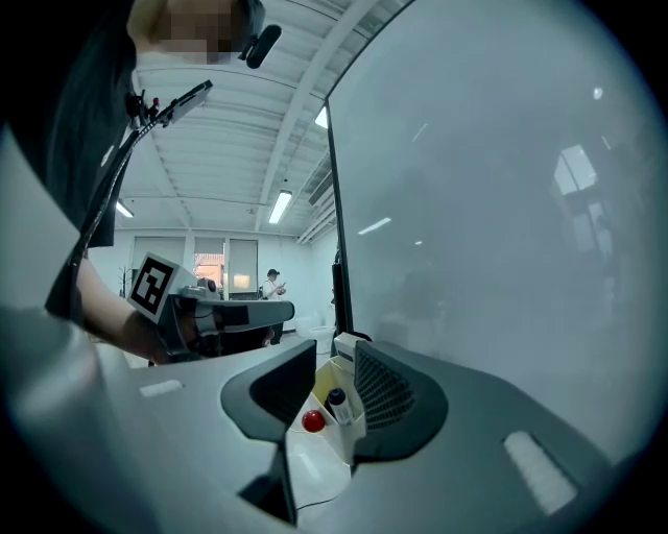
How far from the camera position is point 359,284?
10.57 inches

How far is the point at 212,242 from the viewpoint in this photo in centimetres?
346.6

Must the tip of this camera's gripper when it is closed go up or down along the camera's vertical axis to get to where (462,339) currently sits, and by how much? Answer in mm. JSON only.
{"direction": "down", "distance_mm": 28}

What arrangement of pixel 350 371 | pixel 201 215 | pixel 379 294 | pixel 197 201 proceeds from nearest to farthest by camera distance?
1. pixel 350 371
2. pixel 379 294
3. pixel 197 201
4. pixel 201 215

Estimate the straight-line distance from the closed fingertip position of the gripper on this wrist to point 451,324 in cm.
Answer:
13.9

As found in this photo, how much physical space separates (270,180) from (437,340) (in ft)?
8.903

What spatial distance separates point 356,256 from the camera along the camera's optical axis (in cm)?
27.6

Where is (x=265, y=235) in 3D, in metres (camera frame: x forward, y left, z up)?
(3.858, 1.786, 0.720)

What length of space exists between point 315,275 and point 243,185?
261.8 centimetres

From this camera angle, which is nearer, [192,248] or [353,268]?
[353,268]

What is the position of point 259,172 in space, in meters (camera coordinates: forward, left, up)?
(2.143, 1.183, 1.423)

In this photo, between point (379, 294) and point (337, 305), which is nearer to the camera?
point (379, 294)

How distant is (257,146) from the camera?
5.533 feet

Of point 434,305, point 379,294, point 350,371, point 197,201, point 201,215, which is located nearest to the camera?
point 434,305

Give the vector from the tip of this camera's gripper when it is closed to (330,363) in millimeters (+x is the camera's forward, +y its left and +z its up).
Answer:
(127, 0, -113)

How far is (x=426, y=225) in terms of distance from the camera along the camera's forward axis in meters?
0.168

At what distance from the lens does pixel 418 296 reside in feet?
0.584

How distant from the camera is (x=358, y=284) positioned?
0.270 meters

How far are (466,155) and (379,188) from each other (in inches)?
5.11

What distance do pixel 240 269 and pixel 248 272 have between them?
0.757 feet

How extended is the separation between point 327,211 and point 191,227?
3.424 metres

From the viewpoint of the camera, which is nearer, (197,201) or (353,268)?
(353,268)

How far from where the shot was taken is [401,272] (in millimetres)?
199

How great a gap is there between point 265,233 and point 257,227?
0.252m

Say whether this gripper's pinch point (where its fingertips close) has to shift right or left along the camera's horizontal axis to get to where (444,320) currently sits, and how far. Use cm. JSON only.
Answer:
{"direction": "right", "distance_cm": 12.9}

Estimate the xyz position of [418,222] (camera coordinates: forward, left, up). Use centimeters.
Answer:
(17.7, -10.3, 5.0)

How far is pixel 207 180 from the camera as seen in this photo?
2021 mm
